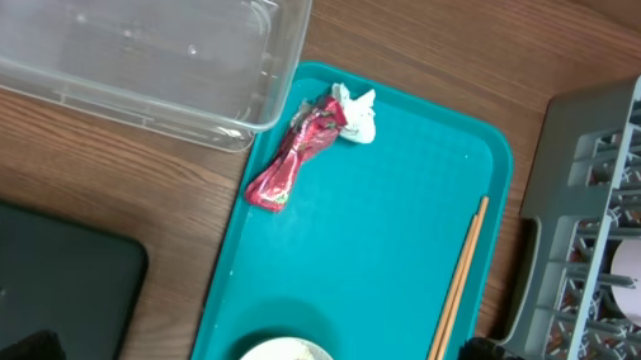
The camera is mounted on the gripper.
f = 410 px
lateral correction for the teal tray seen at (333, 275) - 8 centimeters right
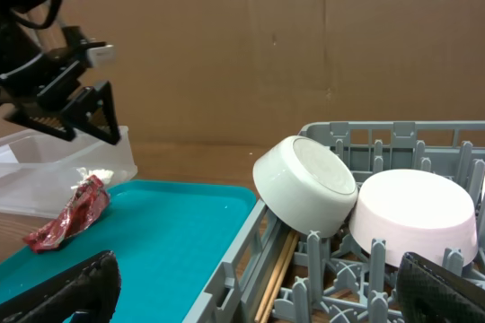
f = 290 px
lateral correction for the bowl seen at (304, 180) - 4 centimeters right
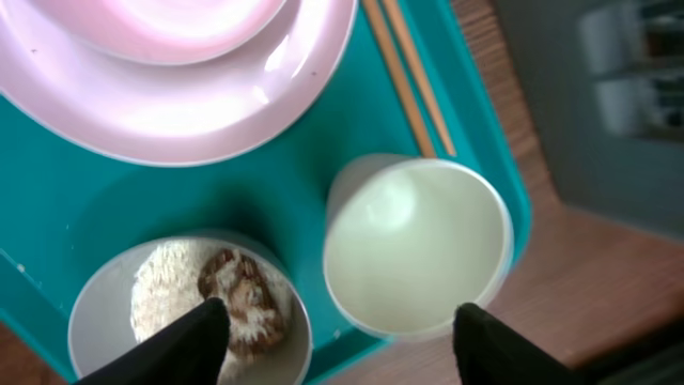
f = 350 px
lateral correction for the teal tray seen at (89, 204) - 15 centimeters left
